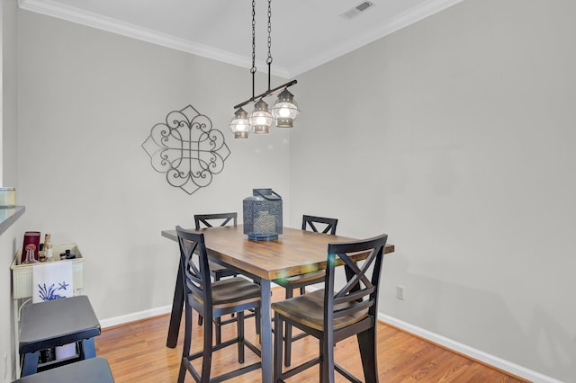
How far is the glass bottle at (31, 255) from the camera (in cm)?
221.7
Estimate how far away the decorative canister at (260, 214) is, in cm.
222.7
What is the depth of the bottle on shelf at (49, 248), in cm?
234.4
